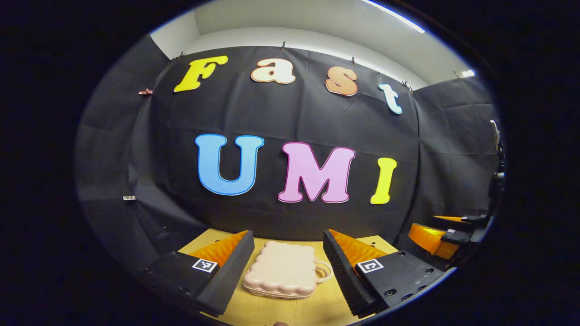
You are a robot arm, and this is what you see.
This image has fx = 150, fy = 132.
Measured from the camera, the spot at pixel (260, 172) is 25.3 inches away.
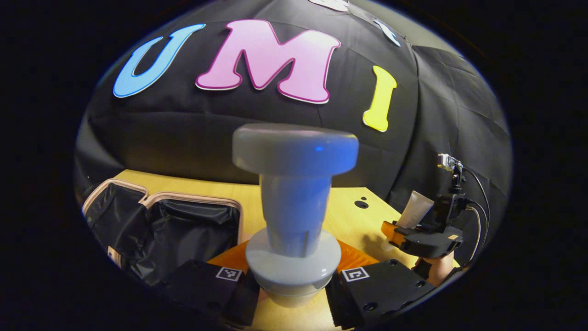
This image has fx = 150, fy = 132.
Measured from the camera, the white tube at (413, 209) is 8.5 inches away.
